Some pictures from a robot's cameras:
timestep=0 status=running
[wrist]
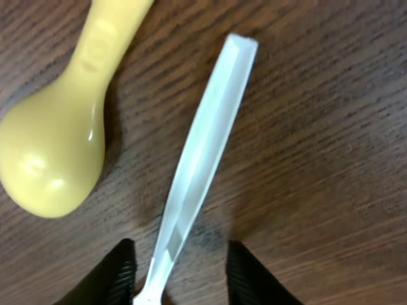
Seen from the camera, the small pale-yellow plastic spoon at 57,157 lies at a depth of 7.7 cm.
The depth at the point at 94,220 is 10.0 cm.
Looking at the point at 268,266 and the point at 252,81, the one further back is the point at 268,266.
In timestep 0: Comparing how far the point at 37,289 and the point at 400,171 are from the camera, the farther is the point at 37,289.
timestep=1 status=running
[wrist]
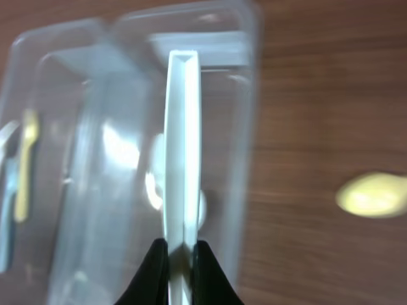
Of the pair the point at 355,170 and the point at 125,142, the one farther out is the point at 125,142.
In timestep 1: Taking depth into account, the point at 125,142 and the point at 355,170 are 24.5 cm apart.
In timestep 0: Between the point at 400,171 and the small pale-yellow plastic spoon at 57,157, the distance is 10.3 cm.
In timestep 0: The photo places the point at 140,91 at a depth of 8.1 cm.
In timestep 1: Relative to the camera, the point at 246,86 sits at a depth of 30.0 cm.
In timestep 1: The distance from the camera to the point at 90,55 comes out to 28.1 cm.
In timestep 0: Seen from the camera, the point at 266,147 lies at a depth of 8.7 cm.
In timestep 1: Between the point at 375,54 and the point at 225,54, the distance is 14.1 cm.
